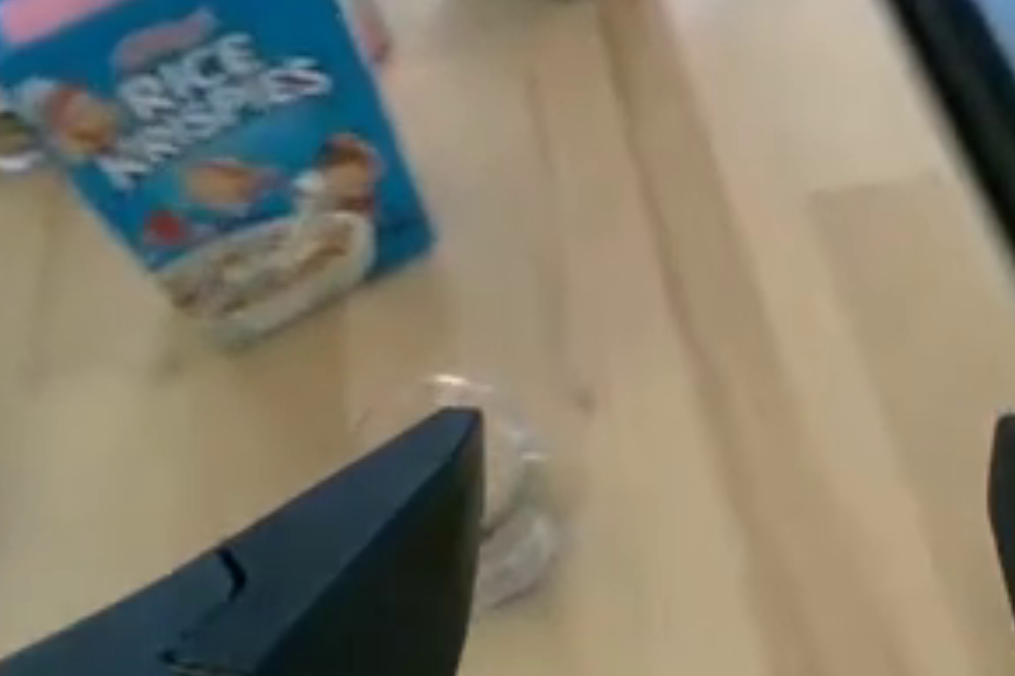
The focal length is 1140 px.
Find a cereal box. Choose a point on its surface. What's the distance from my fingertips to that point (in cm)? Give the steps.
Where the fingertips would meet: at (734, 463), depth ≈ 11.0 cm
Cereal box: at (173, 57), depth ≈ 25.2 cm
Forward = object depth - fingertip depth = 25.2 - 11.0 = 14.2 cm
Right of the fingertips ≈ -11.2 cm
Down from the fingertips ≈ -6.5 cm
Distance = sqrt(forward^2 + right^2 + down^2) = sqrt(14.2^2 + (-11.2)^2 + (-6.5)^2) = 19.2 cm
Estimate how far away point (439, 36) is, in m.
0.398
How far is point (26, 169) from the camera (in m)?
0.379
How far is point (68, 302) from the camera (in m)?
0.347
